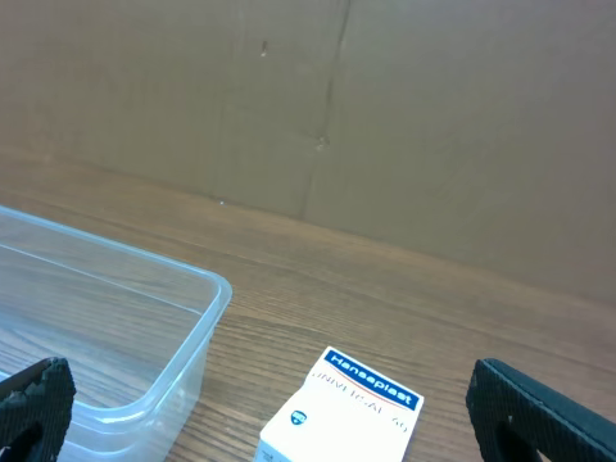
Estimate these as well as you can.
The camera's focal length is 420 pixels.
Which sits further from the lens, the spot at (257, 230) or the spot at (538, 342)? Answer in a sentence. Answer: Of the two, the spot at (538, 342) and the spot at (257, 230), the farther is the spot at (257, 230).
Roughly how far is the spot at (212, 50) from the spot at (435, 94) in the actual scene? Answer in a sentence. Answer: A string stretched from the spot at (212, 50) to the spot at (435, 94) would measure 30.7 centimeters.
Estimate the distance between the camera and the spot at (98, 433). Answer in a sentence. Answer: The camera depth at the spot at (98, 433) is 17.2 centimeters.
What's the depth to the spot at (42, 427)? Answer in a sentence. Answer: The camera depth at the spot at (42, 427) is 7.9 centimeters.
